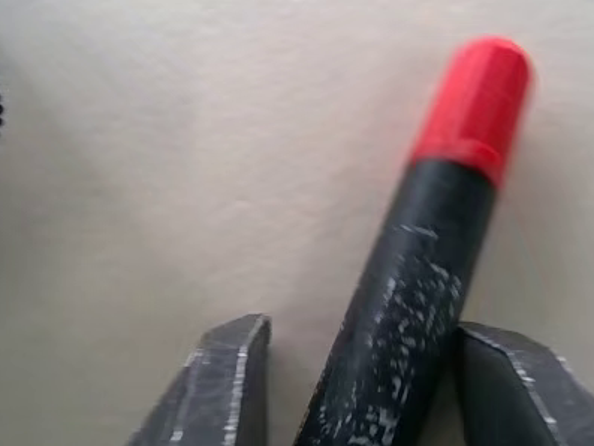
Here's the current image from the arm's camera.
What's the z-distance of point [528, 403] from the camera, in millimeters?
Around 67 millimeters
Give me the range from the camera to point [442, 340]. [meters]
Around 0.091 meters
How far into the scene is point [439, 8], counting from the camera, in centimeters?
Around 13.6 centimeters
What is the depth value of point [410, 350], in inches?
Around 3.5 inches
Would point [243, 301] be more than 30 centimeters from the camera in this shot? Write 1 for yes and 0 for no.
0
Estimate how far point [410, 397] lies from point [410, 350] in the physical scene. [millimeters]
Around 7 millimeters
